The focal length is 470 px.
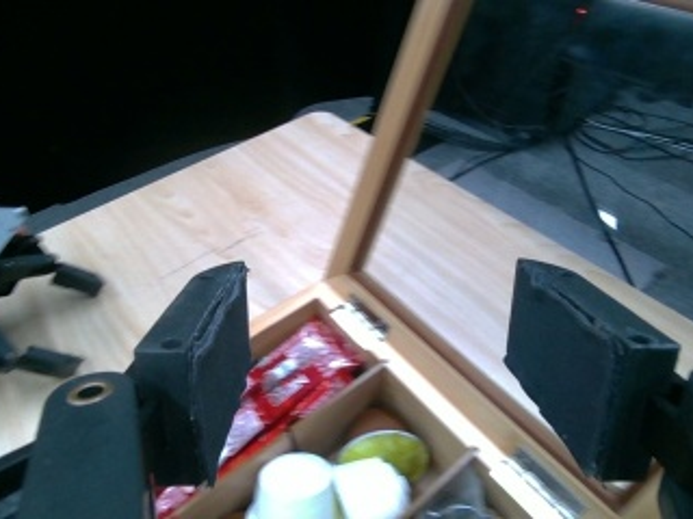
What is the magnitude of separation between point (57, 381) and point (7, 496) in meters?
0.084

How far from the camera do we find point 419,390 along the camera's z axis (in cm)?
26.8

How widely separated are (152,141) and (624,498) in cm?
121.9

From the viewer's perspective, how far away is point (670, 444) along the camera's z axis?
0.067 meters

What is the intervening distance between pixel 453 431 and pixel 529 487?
43 mm

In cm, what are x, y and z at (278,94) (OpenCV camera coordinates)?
(-20.3, -49.1, 139.1)

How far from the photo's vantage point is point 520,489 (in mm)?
230

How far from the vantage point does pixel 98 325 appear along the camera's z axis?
405 mm

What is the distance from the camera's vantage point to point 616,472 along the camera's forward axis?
75 mm

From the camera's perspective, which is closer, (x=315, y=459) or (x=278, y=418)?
(x=315, y=459)

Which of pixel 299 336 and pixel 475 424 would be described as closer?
pixel 475 424

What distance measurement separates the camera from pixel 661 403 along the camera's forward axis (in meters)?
0.069

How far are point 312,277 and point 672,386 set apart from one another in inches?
14.58

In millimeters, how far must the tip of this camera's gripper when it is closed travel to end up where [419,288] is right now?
247

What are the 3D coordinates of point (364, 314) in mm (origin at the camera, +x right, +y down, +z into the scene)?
(12, 36, 305)

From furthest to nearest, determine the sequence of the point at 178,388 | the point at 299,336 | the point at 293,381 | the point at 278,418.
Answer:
the point at 299,336 > the point at 293,381 > the point at 278,418 > the point at 178,388

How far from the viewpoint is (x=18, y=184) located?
101.4 centimetres

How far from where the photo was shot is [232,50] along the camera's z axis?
4.002 ft

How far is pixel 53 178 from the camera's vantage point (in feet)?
3.478

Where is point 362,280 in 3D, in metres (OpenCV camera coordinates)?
(0.011, 0.014, 0.311)

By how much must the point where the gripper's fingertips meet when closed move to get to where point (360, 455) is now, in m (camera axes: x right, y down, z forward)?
(0.001, 0.103, 0.150)

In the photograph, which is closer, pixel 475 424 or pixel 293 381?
pixel 475 424

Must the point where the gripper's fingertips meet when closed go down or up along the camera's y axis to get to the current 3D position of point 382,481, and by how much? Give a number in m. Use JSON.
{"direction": "down", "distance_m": 0.111}

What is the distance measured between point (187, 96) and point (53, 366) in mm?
994

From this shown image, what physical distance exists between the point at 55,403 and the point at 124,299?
398mm

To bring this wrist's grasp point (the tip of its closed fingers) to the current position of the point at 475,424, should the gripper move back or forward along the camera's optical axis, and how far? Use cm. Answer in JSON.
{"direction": "forward", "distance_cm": 13.9}

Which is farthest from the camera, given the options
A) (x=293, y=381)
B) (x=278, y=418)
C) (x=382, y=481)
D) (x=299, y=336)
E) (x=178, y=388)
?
(x=299, y=336)
